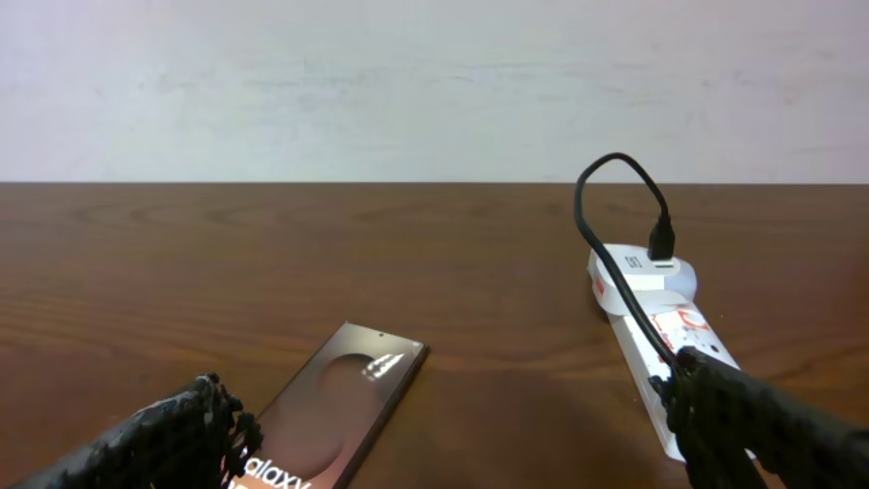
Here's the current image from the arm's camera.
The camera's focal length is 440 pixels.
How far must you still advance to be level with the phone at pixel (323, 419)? Close to 13.4 cm.
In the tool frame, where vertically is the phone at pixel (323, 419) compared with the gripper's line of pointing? Estimate: 14.7 cm down.
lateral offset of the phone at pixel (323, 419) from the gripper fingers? My estimate is 6.8 cm to the left.
